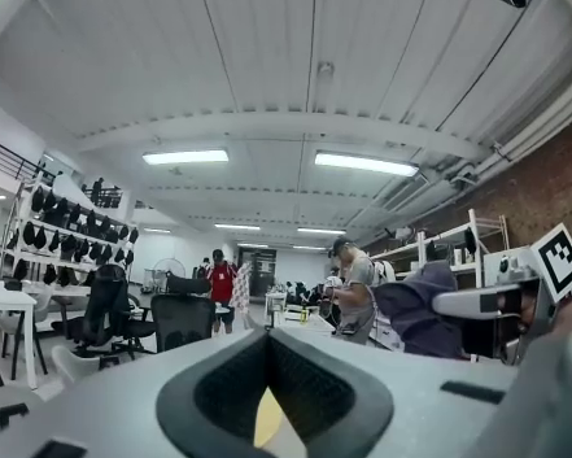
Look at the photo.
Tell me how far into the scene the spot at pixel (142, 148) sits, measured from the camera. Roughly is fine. 2.5 m.
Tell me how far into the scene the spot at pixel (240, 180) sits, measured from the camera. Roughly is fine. 3.5 m.
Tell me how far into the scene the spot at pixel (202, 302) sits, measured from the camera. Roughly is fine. 1.5 m.
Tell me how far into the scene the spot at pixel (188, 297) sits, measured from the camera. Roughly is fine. 1.4 m.
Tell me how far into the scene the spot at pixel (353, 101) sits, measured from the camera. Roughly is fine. 1.8 m.
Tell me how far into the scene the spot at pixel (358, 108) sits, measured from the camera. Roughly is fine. 1.8 m.
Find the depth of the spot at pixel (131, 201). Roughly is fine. 3.4 m.
